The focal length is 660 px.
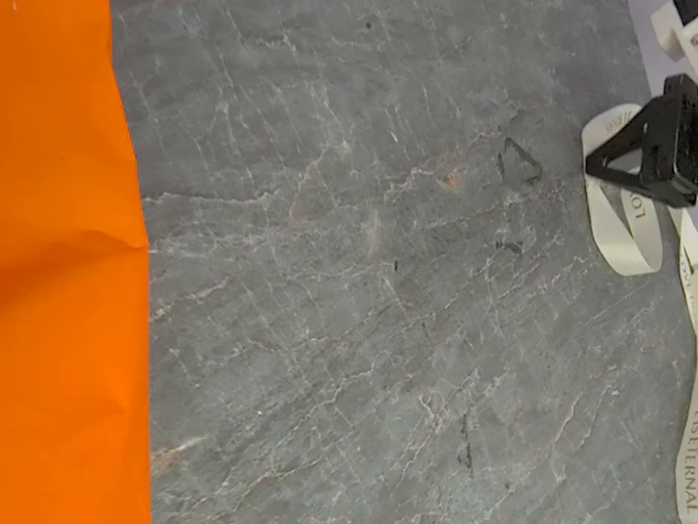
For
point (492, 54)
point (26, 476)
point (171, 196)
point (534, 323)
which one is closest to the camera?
point (26, 476)

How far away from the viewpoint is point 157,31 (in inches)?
13.09

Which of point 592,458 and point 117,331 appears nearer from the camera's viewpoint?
point 117,331

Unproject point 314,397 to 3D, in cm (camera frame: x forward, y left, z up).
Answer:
(33.0, 1.4, -6.4)

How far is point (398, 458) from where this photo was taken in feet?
1.143

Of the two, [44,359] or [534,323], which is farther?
[534,323]

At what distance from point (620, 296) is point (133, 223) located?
0.385 meters

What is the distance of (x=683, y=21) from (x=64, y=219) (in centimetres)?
41.2

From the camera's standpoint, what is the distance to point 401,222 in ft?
1.277

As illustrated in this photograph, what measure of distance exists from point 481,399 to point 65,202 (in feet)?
0.816

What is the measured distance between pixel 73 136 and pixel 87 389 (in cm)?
8.8

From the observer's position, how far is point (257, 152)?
347 millimetres

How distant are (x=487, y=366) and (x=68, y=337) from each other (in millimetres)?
253

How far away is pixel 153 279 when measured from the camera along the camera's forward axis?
302 mm

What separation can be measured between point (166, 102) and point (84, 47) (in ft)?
0.187

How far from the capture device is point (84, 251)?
249mm

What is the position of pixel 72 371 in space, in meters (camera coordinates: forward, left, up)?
(0.220, 0.083, -0.033)

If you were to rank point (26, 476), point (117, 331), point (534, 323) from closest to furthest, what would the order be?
point (26, 476), point (117, 331), point (534, 323)

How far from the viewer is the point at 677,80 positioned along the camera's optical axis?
40.9cm

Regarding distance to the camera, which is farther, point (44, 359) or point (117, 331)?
point (117, 331)

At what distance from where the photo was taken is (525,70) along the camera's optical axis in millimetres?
497

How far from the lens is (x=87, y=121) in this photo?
263mm

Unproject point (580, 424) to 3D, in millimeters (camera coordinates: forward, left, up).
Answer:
(441, -166, -108)
